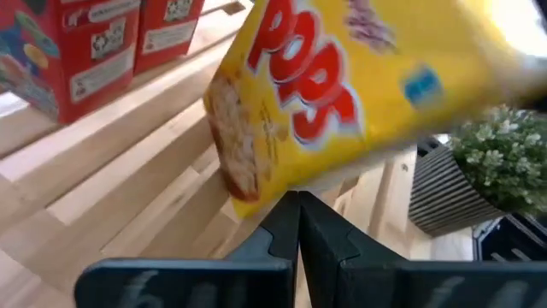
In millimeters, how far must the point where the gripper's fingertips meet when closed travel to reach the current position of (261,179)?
20

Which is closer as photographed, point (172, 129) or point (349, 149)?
point (349, 149)

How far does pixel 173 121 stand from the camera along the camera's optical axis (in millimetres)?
154

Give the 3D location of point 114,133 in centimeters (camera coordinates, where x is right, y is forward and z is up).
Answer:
(-7.8, 13.3, 1.1)

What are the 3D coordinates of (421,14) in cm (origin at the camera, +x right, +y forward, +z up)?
(3.2, 6.0, 3.1)

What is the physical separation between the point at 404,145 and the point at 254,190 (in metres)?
0.070

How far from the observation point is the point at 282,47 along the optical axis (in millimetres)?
95

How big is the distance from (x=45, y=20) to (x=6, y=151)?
0.059m

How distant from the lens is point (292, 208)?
0.285ft

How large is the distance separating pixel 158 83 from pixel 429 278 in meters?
0.166

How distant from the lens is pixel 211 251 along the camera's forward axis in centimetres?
12.7

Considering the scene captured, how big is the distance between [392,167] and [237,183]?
0.486 ft

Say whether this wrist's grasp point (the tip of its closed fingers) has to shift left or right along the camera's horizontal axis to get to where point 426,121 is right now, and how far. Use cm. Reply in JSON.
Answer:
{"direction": "right", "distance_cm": 2.5}

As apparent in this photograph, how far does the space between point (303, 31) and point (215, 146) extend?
0.090 meters

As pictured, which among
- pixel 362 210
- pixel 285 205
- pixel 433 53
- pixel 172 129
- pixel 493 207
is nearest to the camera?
pixel 433 53

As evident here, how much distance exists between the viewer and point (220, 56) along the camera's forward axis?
0.666 feet

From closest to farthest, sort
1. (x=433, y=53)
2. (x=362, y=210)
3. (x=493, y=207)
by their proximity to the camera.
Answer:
(x=433, y=53)
(x=362, y=210)
(x=493, y=207)

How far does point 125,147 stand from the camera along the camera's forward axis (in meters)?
0.132

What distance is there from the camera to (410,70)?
0.209 ft

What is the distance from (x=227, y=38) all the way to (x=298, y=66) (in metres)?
0.151

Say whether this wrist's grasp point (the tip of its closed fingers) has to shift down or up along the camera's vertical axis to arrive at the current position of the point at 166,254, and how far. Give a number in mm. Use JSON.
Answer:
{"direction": "down", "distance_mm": 23}

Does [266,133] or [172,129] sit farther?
[172,129]

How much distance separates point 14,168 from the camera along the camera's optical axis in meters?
0.105

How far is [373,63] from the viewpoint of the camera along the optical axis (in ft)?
0.232

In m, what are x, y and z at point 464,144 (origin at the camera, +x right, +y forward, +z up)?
(0.273, 0.395, 0.018)

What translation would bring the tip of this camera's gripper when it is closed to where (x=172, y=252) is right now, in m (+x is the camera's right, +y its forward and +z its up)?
(-0.055, 0.009, -0.022)

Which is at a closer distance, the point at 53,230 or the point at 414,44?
the point at 414,44
